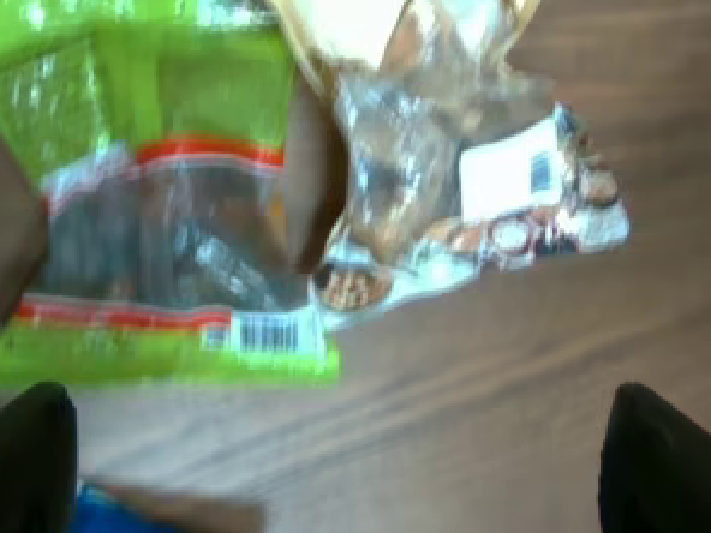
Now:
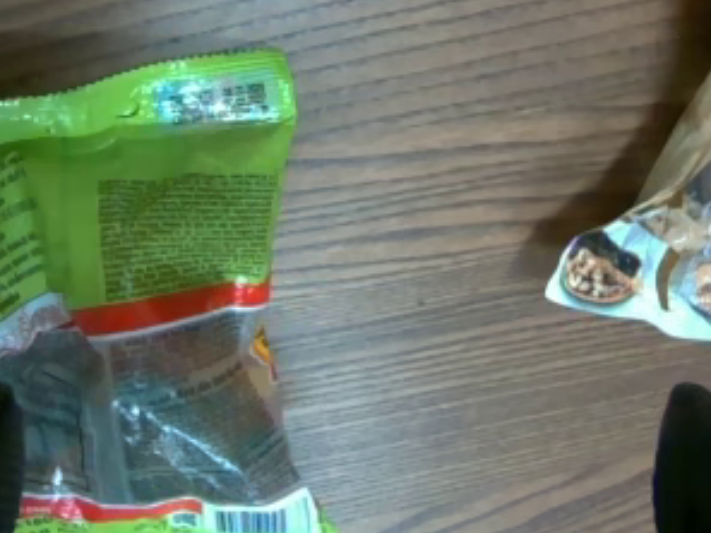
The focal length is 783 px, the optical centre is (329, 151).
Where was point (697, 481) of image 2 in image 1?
on the gripper
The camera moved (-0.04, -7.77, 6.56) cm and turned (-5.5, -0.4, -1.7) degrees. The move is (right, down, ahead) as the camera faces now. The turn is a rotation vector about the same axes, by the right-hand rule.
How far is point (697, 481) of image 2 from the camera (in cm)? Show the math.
In image 1: it moves with the camera, so can't triangulate
Estimated depth ≈ 7.8 cm
